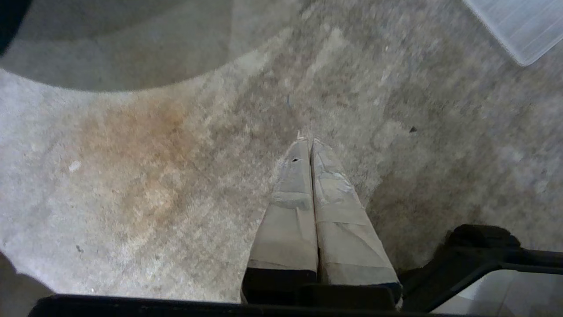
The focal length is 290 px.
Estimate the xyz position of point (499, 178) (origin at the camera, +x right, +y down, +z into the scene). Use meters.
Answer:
(0.426, 0.028, 0.549)

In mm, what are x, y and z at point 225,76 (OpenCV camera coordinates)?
(-111, -172, 561)

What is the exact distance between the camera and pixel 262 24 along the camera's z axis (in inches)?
21.86

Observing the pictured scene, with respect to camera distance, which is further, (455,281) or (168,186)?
(168,186)

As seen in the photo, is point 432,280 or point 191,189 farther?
point 191,189

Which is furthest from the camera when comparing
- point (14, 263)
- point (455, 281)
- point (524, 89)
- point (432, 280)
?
point (14, 263)

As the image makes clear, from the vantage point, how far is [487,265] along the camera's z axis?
0.318m

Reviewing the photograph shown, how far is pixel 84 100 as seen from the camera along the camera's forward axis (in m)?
0.573

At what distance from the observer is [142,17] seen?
0.563 m

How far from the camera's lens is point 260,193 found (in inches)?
22.25

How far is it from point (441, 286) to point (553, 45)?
1.716 feet

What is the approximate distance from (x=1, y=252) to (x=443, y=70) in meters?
0.968

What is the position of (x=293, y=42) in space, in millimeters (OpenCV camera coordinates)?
(23, -236, 554)

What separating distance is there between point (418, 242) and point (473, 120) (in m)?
0.260

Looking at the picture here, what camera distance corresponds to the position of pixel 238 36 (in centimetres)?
55.8

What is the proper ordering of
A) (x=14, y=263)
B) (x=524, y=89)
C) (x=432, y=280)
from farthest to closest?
(x=14, y=263) → (x=524, y=89) → (x=432, y=280)

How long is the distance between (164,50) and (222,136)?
208 millimetres

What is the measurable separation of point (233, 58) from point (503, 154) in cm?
56.0

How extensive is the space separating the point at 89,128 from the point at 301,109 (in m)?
0.431

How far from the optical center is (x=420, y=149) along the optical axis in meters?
0.553

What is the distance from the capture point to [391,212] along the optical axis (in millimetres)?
559

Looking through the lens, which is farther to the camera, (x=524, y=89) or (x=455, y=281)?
(x=524, y=89)

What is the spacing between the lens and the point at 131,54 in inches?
22.30
